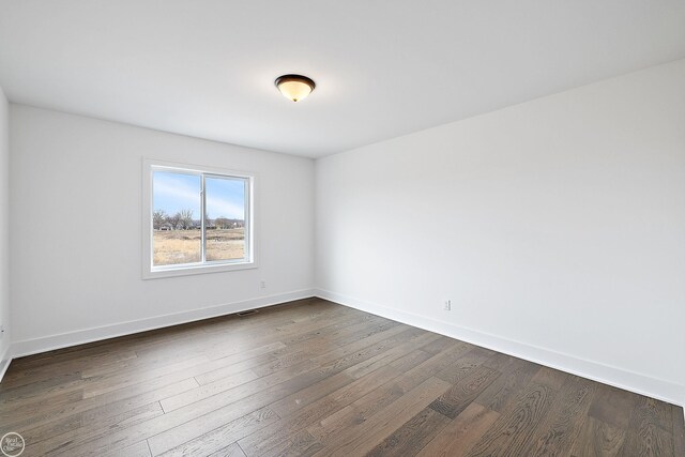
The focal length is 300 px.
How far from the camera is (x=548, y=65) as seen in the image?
7.45ft

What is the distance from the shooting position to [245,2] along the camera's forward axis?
5.36ft

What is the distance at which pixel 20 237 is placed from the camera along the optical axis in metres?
2.96

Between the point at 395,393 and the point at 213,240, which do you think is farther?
the point at 213,240

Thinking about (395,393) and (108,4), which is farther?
(395,393)

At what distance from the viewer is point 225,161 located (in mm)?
4336

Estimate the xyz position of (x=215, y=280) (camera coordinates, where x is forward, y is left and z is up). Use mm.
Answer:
(4258, 1786, -739)

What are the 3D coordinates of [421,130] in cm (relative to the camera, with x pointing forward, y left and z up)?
(381, -99, 124)

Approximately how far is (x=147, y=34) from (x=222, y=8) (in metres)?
0.61

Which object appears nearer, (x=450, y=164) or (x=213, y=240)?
(x=450, y=164)

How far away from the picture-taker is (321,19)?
177 cm

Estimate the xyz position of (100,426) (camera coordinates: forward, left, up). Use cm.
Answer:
(194, 156, -127)

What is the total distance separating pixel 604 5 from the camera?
5.46ft

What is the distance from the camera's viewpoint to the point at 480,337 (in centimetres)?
329

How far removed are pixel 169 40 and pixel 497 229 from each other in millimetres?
3237

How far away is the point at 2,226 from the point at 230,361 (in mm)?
2345

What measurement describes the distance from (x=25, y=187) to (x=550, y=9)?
4.55 metres

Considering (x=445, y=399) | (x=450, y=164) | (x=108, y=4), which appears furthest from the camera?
(x=450, y=164)

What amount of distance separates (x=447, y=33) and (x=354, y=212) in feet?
9.98

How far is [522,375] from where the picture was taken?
2629 millimetres

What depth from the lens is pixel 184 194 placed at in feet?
13.6

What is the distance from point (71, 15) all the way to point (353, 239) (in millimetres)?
3761

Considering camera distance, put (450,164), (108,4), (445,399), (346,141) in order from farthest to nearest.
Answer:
(346,141) > (450,164) > (445,399) > (108,4)
